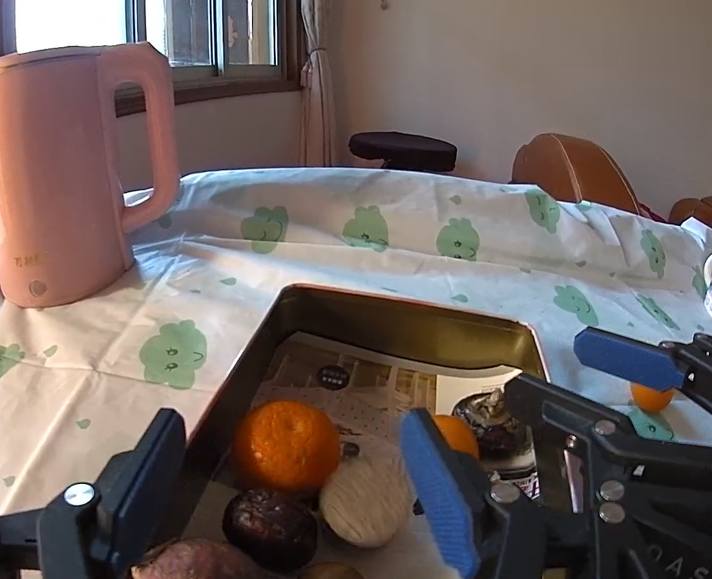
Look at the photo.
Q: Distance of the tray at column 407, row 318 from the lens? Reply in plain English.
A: The tray at column 407, row 318 is at a depth of 228 mm.
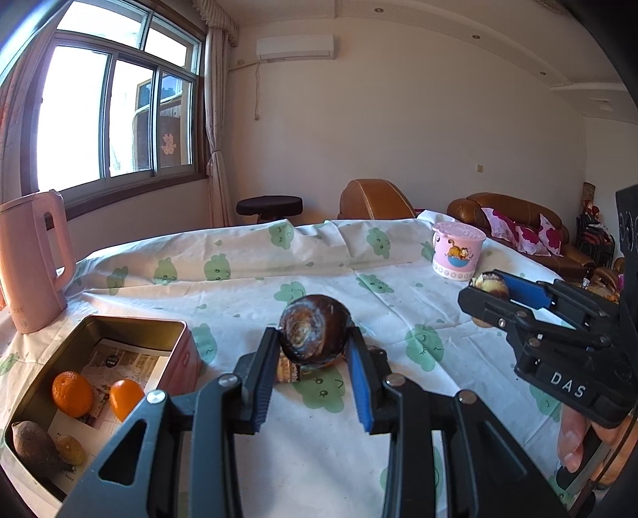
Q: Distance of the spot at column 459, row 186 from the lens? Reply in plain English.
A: The spot at column 459, row 186 is at a depth of 2235 mm.
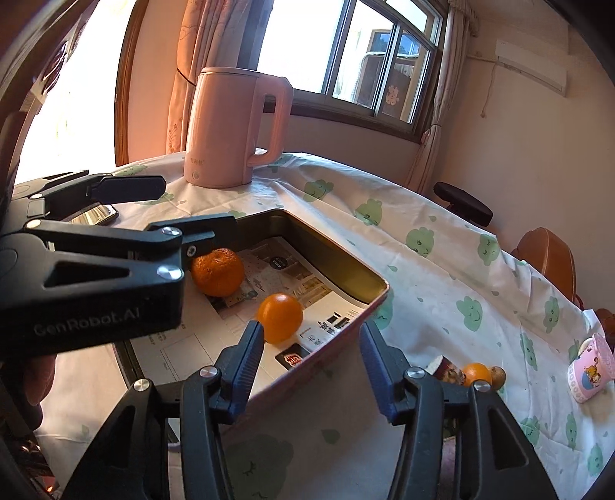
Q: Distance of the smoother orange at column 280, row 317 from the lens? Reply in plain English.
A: The smoother orange at column 280, row 317 is at a depth of 167 mm.
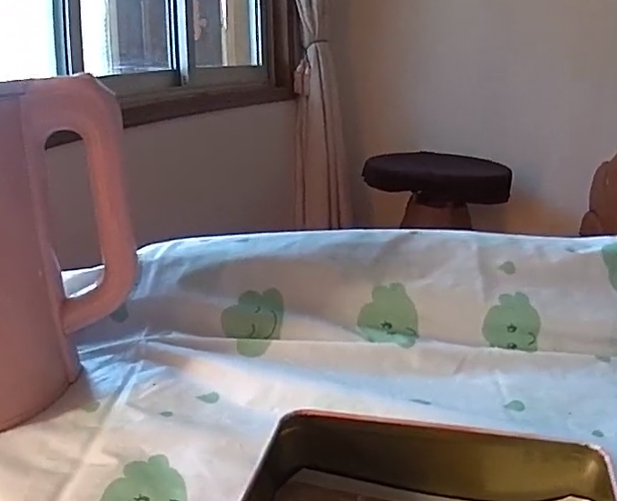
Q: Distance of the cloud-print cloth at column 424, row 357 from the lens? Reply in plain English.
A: The cloud-print cloth at column 424, row 357 is at a depth of 356 mm.
